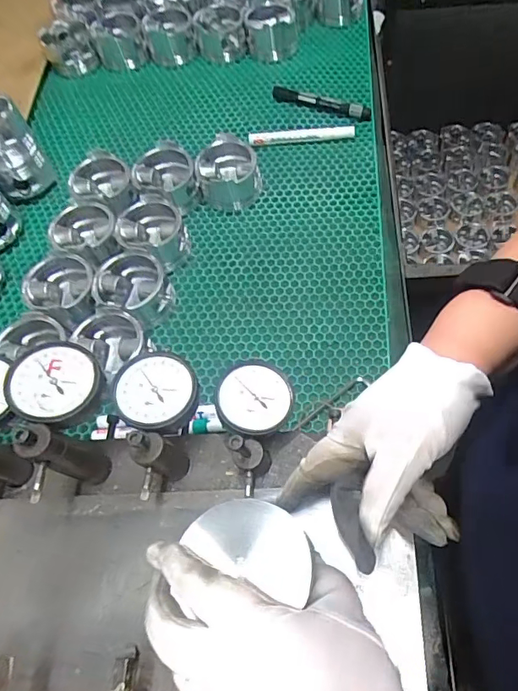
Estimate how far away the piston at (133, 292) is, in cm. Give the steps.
Endpoints: (98, 270), (175, 302)
Actual span ≈ 9.6 cm
Span in pixels = √((175 − 98)² + (302 − 270)²) = 83 px
Focal length ≈ 470 px
Depth = focal length × actual span / span in pixels = 470 × 9.6 / 83 = 54.4 cm
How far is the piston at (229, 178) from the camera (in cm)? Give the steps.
Endpoints: (228, 134), (228, 212)
Actual span ≈ 10.2 cm
Span in pixels = 212 − 134 = 78 px
Depth = focal length × actual span / span in pixels = 470 × 10.2 / 78 = 61.5 cm
